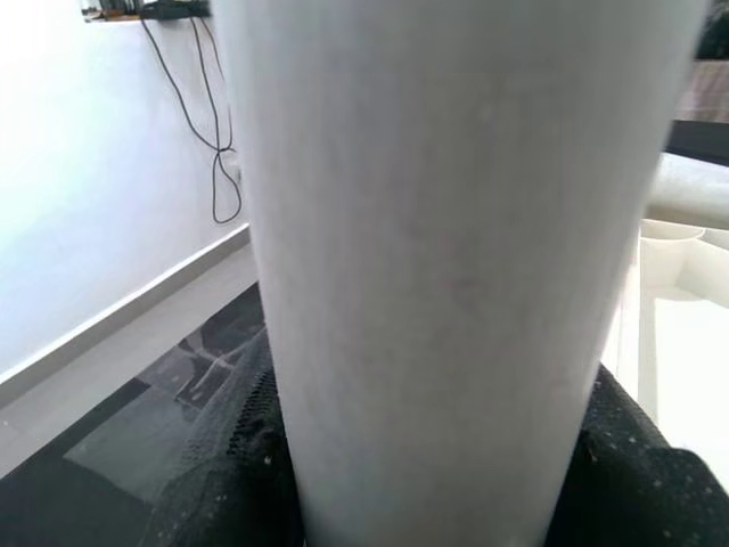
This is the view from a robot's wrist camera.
Say the depth of the leg @ x=456, y=228.
(A) 1.8 inches
(B) 0.9 inches
A
Tell me the distance from the camera to the point at x=165, y=442.
(A) 0.8 inches
(B) 1.8 inches
(C) 4.0 inches
(D) 8.7 inches
D
Between the point at x=698, y=199 and the leg @ x=456, y=228, how far is it?
(A) 13.2 inches
(B) 48.5 inches
(C) 6.9 inches
(D) 25.3 inches
A
I'm checking: the point at x=573, y=80 further than 0.7 inches from the camera?
(A) Yes
(B) No
A
